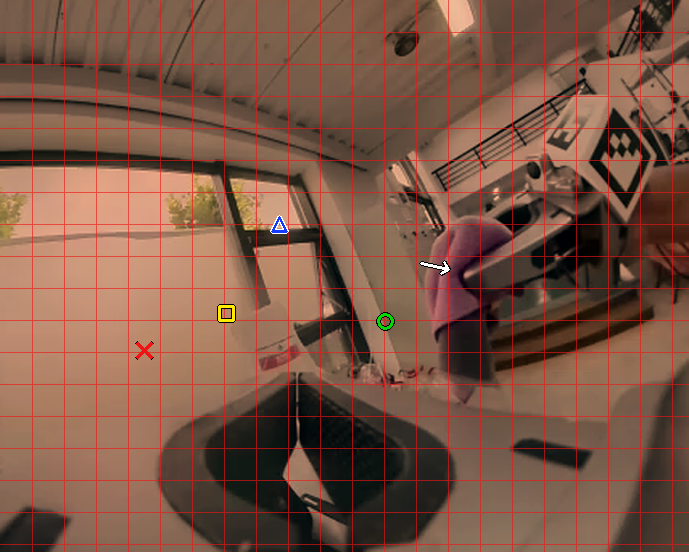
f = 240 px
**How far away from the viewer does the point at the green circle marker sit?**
Approx. 2.18 metres

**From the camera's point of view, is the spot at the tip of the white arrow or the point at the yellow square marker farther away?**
The point at the yellow square marker

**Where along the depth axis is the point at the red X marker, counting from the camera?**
Approx. 1.00 metres

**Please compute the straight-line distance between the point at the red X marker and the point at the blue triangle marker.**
Approx. 1.55 metres

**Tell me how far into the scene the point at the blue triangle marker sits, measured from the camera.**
Approx. 2.17 metres

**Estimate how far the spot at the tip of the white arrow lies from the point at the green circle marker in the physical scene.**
Approx. 2.03 metres

